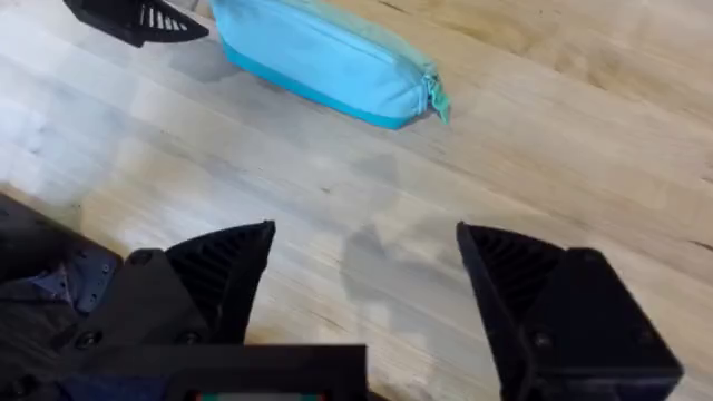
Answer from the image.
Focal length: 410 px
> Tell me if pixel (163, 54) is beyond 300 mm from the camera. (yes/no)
Yes.
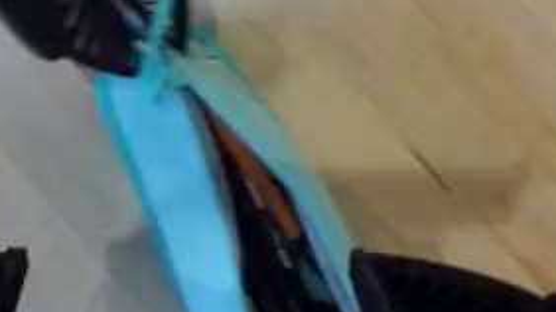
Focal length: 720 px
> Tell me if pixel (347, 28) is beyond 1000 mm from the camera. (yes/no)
No.
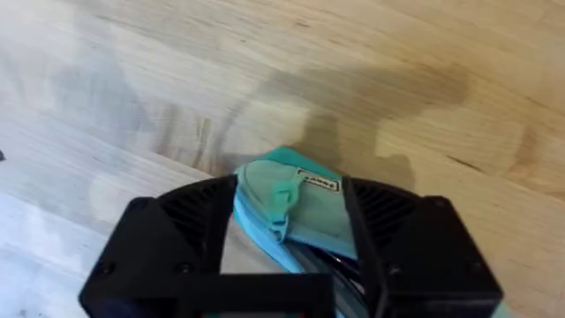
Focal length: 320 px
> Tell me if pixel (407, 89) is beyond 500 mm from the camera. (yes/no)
No.
